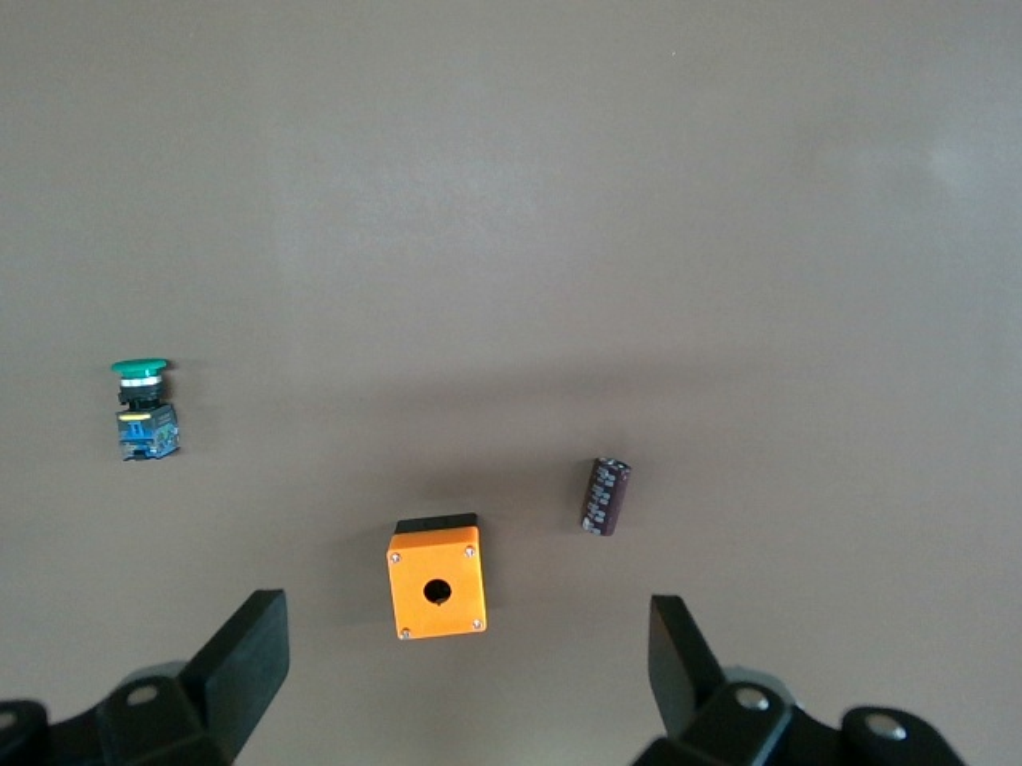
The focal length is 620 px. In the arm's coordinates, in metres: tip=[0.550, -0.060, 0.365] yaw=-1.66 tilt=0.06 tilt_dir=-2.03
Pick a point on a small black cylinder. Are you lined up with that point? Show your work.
Small black cylinder: at (609, 479)
Spot straight below the gripper: (474, 397)
Error right in the picture ≈ 0.114 m
Error up in the picture ≈ -0.070 m
Picture right, in the arm's axes = (cos(yaw), sin(yaw)) = (cos(-1.66), sin(-1.66)) = (-0.089, -0.996)
Picture up, in the arm's axes = (-sin(yaw), cos(yaw)) = (0.996, -0.089)
Move = error right · picture right + error up · picture up = 0.114 · (-0.089, -0.996) + (-0.070) · (0.996, -0.089) = (-0.080, -0.107) m
Goal = tip + move = (0.550, -0.060) + (-0.080, -0.107) = (0.470, -0.167) m
Distance to move = √((-0.080)² + (-0.107)²) = 0.134 m
Lined up (within 0.02 m)? 0.134 ≥ 0.02, so no
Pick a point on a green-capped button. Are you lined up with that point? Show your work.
Green-capped button: at (130, 367)
Spot straight below the gripper: (474, 397)
Error right in the picture ≈ -0.266 m
Error up in the picture ≈ 0.033 m
Picture right, in the arm's axes = (cos(yaw), sin(yaw)) = (cos(-1.66), sin(-1.66)) = (-0.089, -0.996)
Picture up, in the arm's axes = (-sin(yaw), cos(yaw)) = (0.996, -0.089)
Move = error right · picture right + error up · picture up = -0.266 · (-0.089, -0.996) + 0.033 · (0.996, -0.089) = (0.057, 0.262) m
Goal = tip + move = (0.550, -0.060) + (0.057, 0.262) = (0.607, 0.202) m
Distance to move = √(0.057² + 0.262²) = 0.268 m
Lined up (within 0.02 m)? 0.268 ≥ 0.02, so no
